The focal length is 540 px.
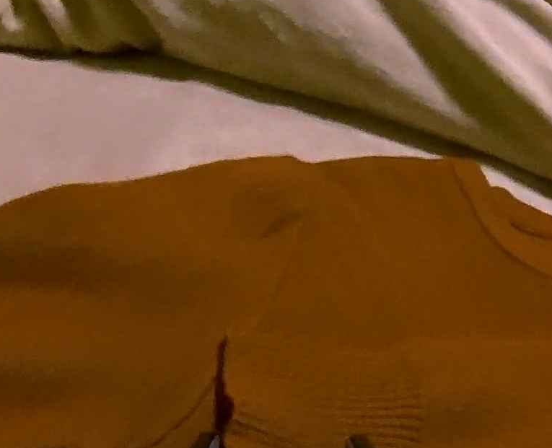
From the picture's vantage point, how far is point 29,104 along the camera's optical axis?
1.004 ft

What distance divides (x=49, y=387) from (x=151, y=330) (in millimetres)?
42

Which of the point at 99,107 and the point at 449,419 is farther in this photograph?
the point at 99,107

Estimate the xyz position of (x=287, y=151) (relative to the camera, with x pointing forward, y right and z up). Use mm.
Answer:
(312, 7, 42)

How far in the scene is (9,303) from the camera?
0.569 ft

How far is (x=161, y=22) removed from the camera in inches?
13.37

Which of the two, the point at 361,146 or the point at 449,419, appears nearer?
the point at 449,419

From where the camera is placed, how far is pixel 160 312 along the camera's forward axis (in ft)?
0.62

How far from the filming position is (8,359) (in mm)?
156

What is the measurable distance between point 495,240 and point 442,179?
0.05 m

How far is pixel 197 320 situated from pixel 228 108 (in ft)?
0.60

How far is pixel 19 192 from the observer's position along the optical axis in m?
0.25

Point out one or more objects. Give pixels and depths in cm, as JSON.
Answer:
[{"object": "ribbed cuff", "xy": [323, 418], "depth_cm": 15.8}, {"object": "bunched lilac duvet", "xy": [352, 7], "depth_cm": 32.6}]

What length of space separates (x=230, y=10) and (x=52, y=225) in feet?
0.65

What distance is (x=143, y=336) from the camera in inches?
7.05

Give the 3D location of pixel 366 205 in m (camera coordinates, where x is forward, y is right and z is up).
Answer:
(0.265, 0.044, 0.009)

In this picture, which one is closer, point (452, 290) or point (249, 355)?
point (249, 355)

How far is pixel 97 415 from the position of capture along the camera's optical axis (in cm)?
15.5
